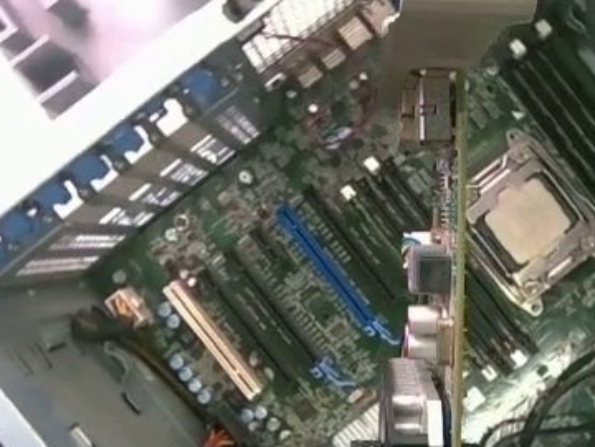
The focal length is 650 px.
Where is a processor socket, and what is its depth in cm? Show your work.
Location: (537, 227)
Endpoints: (484, 169), (567, 272)
Apparent size = √((567 - 484)² + (272 - 169)²) = 132 px
Physical size ≈ 8.3 cm
Distance = focal length · physical size / apparent size = 650 · 8.3 / 132 = 40.9 cm
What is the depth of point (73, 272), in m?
0.38
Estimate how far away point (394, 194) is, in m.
0.41
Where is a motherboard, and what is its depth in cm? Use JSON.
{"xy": [265, 285], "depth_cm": 40.6}
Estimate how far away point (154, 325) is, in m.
0.40
